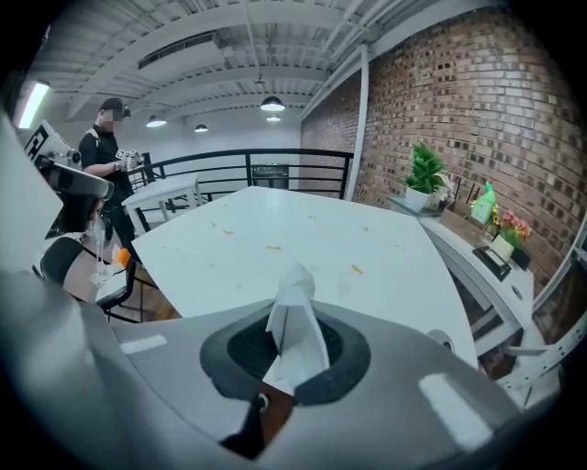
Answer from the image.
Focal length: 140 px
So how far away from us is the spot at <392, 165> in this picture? about 117.7 cm
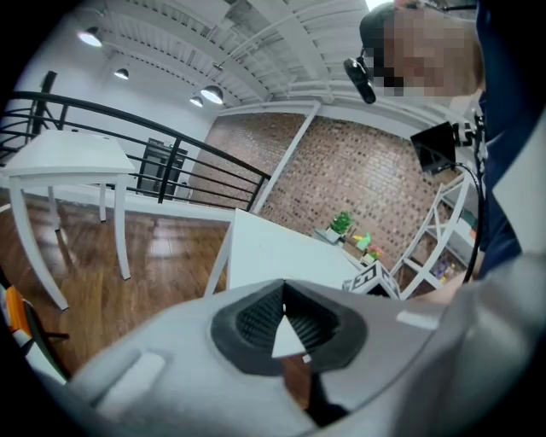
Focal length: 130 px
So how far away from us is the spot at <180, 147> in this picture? about 426.5 cm
